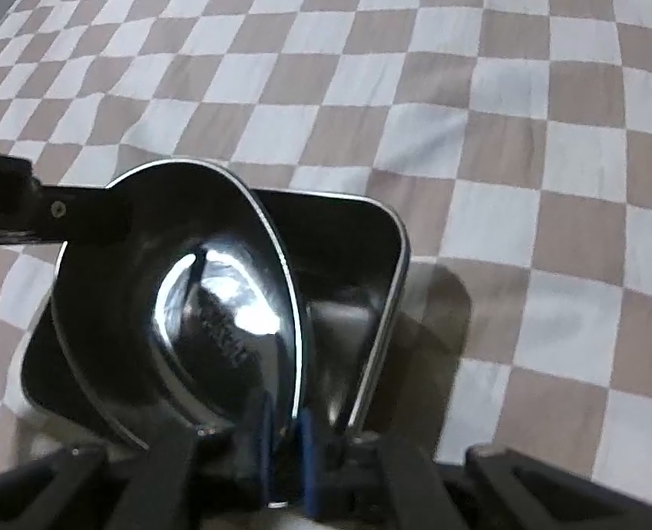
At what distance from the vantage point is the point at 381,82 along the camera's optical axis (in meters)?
0.283

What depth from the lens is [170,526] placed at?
0.213ft

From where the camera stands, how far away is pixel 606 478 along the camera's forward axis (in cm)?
17.0

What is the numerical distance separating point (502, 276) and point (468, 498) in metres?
0.148

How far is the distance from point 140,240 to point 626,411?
0.185 m

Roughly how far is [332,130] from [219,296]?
0.116 metres

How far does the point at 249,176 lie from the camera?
27.6 cm

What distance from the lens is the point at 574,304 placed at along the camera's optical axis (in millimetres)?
203

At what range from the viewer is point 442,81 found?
0.892ft

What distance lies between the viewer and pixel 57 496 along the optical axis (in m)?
0.068

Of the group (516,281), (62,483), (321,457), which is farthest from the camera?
(516,281)

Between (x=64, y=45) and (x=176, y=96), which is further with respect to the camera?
(x=64, y=45)

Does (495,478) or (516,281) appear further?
(516,281)

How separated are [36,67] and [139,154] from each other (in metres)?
0.187

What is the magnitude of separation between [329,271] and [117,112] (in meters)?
0.199

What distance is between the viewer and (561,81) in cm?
25.2

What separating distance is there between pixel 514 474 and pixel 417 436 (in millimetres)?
119

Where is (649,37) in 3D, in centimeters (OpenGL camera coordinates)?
(17.3, 12.1, -25.1)

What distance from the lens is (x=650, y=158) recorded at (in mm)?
221

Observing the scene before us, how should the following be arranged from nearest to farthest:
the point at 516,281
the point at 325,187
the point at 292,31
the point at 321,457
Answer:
the point at 321,457 < the point at 516,281 < the point at 325,187 < the point at 292,31

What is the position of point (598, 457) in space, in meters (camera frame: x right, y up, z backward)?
(0.095, -0.065, -0.174)

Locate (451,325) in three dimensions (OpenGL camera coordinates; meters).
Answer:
(0.048, -0.023, -0.213)

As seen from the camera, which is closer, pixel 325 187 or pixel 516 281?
pixel 516 281
